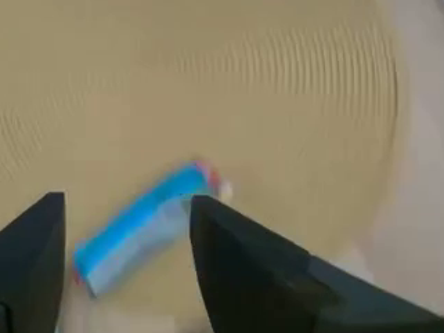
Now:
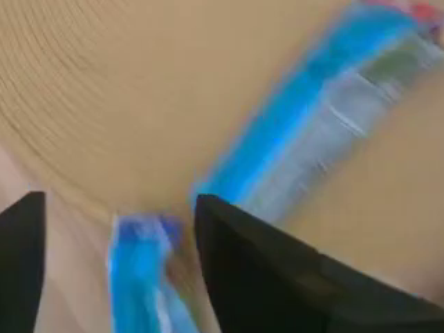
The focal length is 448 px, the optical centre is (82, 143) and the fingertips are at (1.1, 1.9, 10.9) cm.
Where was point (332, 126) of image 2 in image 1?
[162, 228]
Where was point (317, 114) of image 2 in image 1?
[155, 220]
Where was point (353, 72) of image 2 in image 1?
[178, 200]
